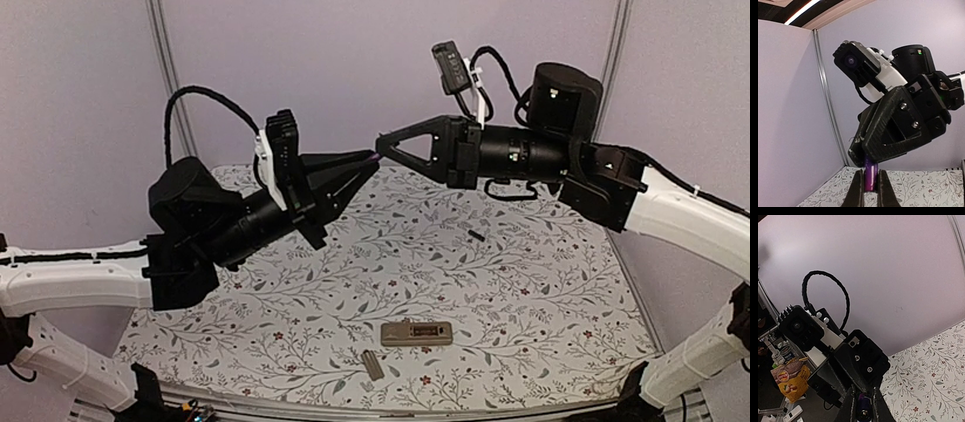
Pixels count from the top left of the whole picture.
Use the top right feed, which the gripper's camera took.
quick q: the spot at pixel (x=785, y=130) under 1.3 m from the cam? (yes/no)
yes
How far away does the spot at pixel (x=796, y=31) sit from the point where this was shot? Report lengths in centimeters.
76.6 cm
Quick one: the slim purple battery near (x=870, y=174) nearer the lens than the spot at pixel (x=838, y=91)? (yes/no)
yes
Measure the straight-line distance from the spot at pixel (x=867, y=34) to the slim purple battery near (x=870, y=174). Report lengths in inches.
29.9 in
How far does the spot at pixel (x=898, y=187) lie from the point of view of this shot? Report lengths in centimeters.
58.6 cm
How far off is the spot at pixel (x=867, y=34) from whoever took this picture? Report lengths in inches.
28.5 in
